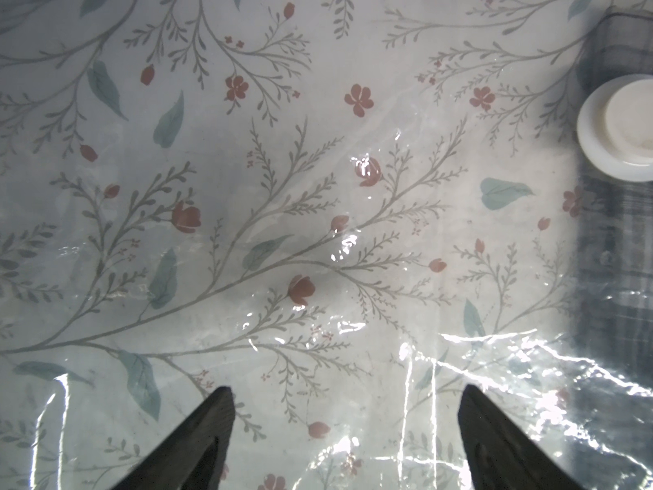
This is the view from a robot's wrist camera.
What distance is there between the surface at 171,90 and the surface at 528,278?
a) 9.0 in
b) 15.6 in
a

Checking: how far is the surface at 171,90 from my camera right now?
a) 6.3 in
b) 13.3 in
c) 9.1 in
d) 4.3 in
a

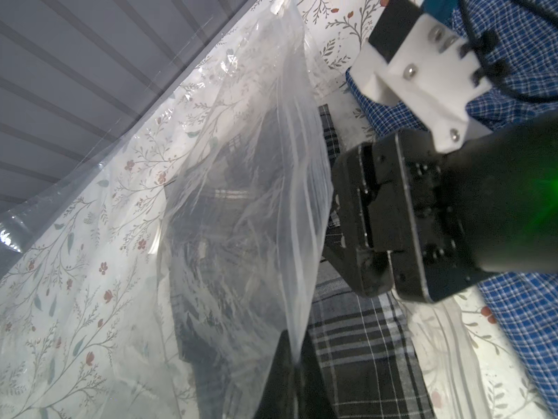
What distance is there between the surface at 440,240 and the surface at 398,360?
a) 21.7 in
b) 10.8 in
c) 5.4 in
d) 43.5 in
c

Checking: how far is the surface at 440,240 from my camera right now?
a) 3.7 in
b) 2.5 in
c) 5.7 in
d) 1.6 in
a

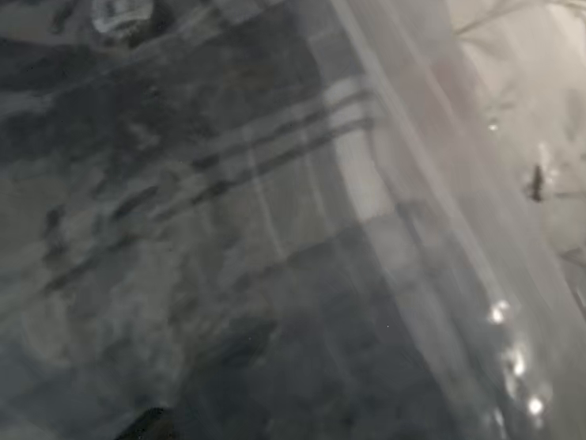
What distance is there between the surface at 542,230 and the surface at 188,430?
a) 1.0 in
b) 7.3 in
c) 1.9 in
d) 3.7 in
d

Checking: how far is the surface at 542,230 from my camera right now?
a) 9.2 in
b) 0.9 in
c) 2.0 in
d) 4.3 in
d

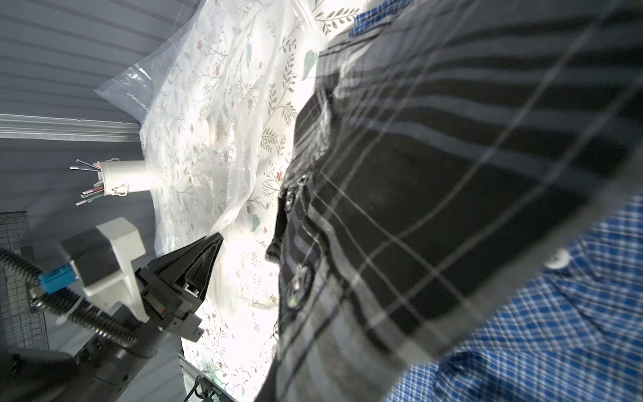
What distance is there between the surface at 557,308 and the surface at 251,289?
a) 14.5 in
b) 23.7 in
a

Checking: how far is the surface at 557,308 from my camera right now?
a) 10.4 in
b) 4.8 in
b

